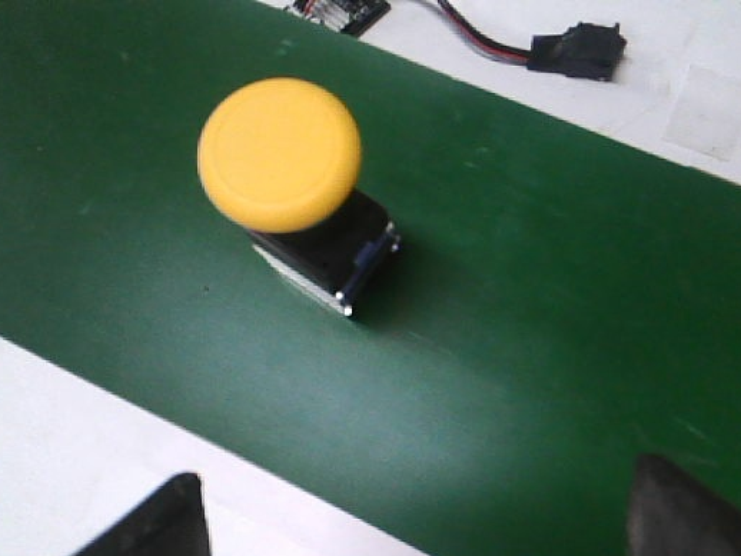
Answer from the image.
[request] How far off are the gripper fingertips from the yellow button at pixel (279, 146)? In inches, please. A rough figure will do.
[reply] I estimate 3 inches.
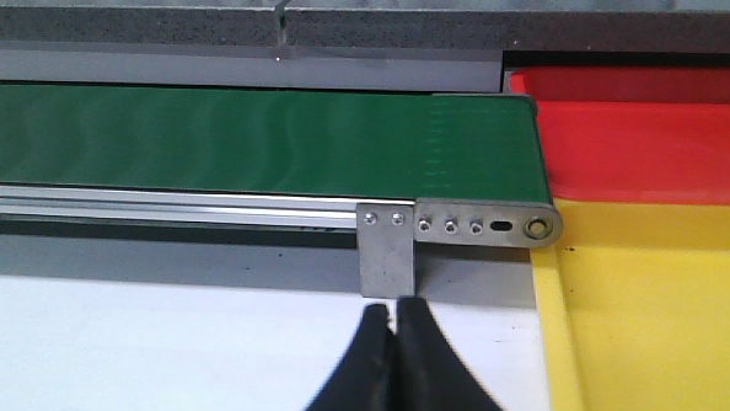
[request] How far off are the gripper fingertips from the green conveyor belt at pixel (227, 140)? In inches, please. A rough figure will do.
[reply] I estimate 12 inches.
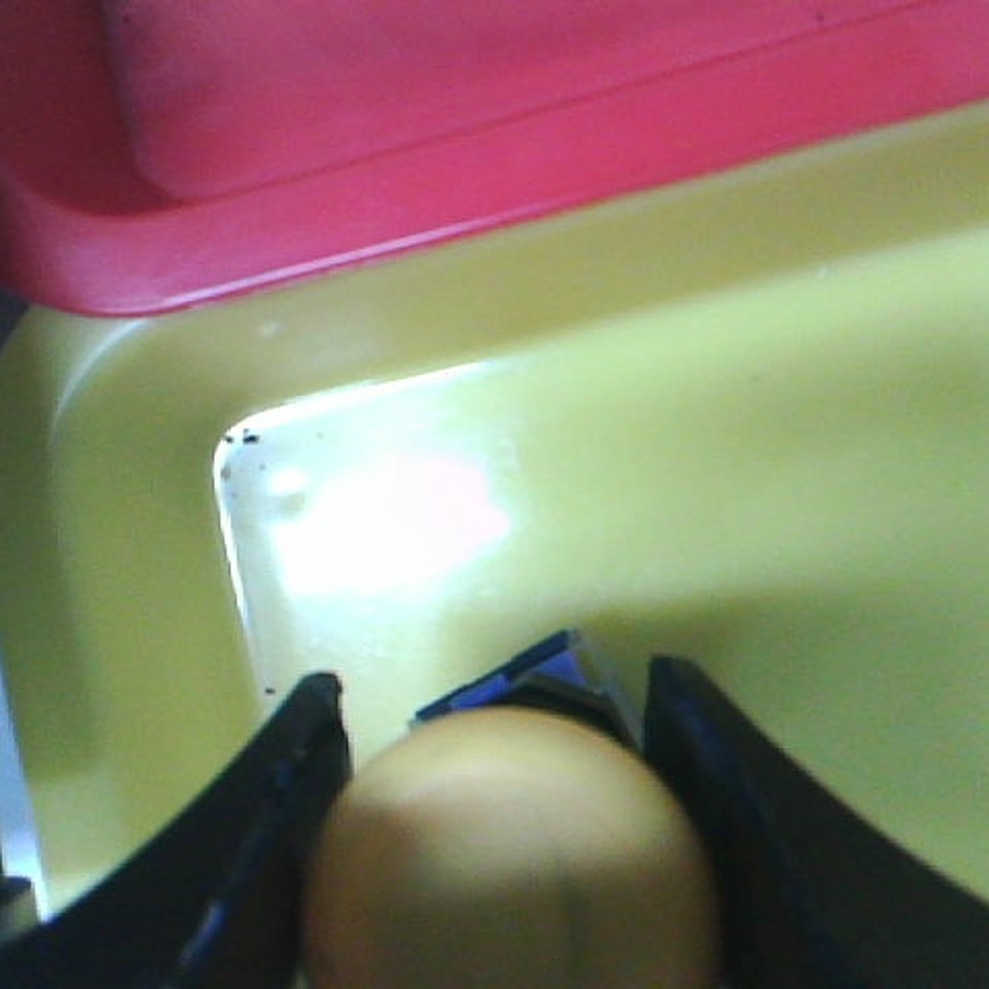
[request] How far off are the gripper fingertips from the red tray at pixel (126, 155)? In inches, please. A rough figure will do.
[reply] I estimate 5 inches.
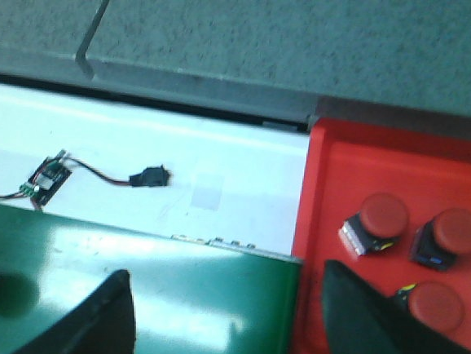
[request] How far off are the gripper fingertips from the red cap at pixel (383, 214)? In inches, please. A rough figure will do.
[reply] I estimate 10 inches.
